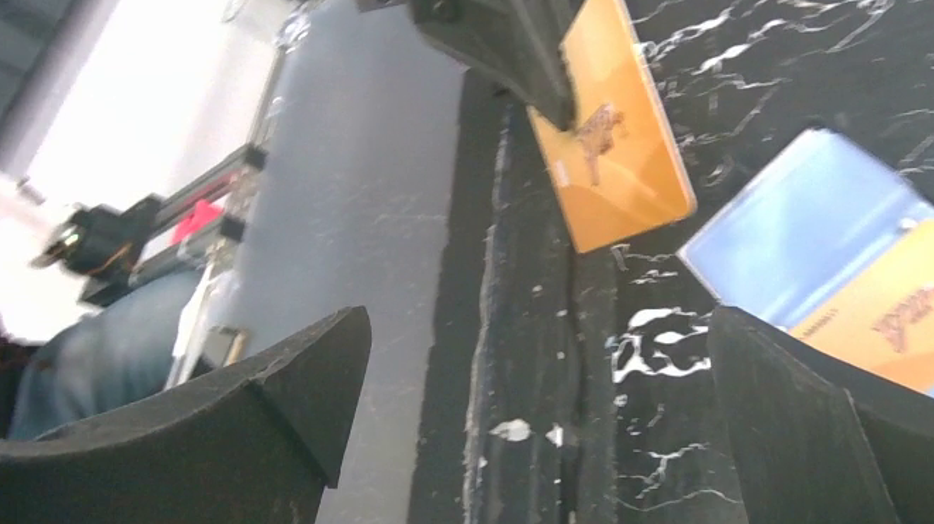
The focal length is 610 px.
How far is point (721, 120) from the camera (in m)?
0.363
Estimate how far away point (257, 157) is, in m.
0.817
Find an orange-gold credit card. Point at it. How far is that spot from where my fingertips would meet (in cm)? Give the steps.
Where the fingertips would meet: pixel (538, 320), depth ≈ 14.9 cm
Orange-gold credit card: pixel (618, 173), depth ≈ 15.3 cm
Forward = object depth − fingertip depth = 15.3 − 14.9 = 0.4 cm
Right of the fingertips ≈ 2.0 cm
Down from the fingertips ≈ -3.6 cm
Straight-line distance = √(forward² + right² + down²) = √(0.4² + 2.0² + (-3.6)²) = 4.1 cm
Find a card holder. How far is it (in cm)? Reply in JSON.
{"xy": [825, 250], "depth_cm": 28.2}
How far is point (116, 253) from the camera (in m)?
0.922
